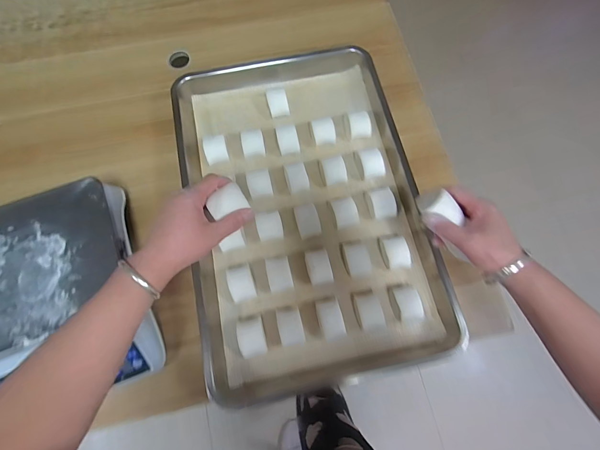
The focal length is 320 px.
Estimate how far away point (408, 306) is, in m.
0.50
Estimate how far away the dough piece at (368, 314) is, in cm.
51.6
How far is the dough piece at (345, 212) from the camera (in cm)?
56.5
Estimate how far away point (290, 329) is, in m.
0.49
